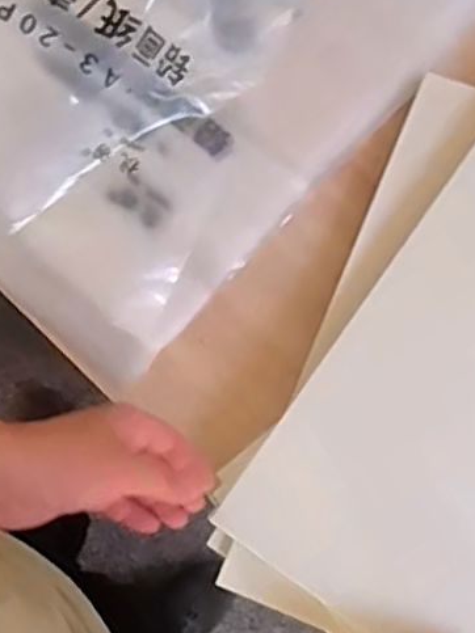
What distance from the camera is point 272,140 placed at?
0.621 m

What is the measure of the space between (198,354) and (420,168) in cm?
21.4

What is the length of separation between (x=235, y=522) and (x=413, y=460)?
13.4 centimetres

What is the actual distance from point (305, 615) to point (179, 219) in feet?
0.956

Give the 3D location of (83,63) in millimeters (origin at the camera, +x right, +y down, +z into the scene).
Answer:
(-102, -168, 556)

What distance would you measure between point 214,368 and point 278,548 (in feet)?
0.447

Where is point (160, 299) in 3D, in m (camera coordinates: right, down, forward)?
(-0.053, -0.011, 0.581)

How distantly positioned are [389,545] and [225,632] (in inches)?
31.30

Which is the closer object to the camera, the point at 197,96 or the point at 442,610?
the point at 442,610

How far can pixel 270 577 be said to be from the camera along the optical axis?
528 mm

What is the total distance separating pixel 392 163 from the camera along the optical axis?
0.611 meters

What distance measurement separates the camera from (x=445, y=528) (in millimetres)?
549

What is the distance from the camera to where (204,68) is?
24.23 inches

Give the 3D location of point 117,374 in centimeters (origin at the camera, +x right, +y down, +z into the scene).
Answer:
(-8.4, 4.1, 57.7)

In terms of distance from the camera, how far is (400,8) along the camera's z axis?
2.139 feet

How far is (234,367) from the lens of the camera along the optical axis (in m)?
0.596

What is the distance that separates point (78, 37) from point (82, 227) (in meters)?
0.133

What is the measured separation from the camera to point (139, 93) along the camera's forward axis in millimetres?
590

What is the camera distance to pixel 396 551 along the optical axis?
55.0 cm
